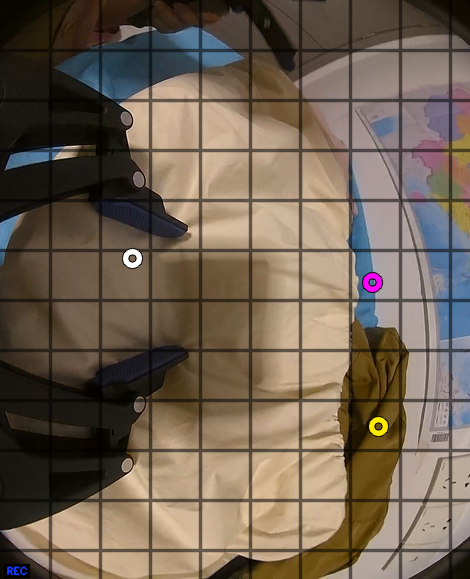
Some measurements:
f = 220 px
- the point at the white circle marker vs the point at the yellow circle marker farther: point at the yellow circle marker
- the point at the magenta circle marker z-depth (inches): 13
